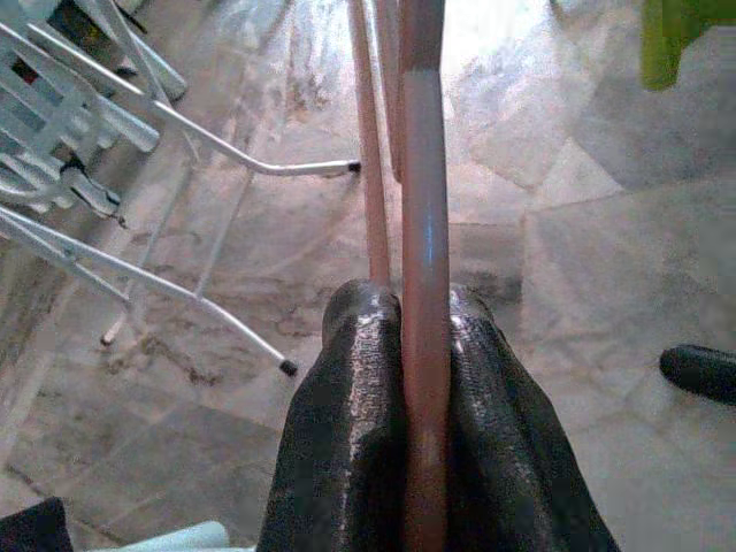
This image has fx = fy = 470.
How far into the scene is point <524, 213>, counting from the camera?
~0.884 m
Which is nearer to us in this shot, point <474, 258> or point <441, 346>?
Point <441, 346>
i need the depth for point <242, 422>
~0.918 m
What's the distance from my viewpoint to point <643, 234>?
~0.796 m
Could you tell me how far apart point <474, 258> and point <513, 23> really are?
~0.625 m
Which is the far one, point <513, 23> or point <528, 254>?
Point <513, 23>
